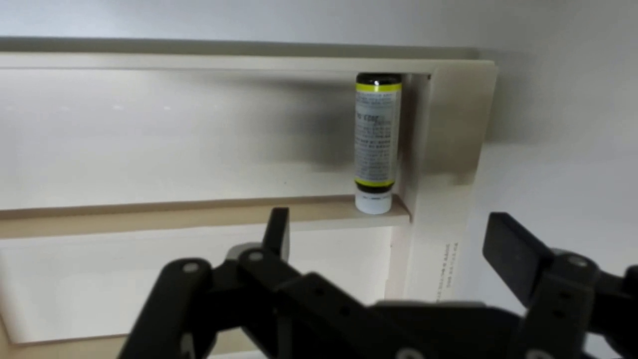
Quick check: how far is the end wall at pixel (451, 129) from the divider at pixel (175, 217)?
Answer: About 0.163 m
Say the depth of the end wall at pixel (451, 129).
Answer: About 0.198 m
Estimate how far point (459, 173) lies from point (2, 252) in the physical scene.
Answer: About 0.265 m
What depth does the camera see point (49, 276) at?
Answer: About 0.221 m
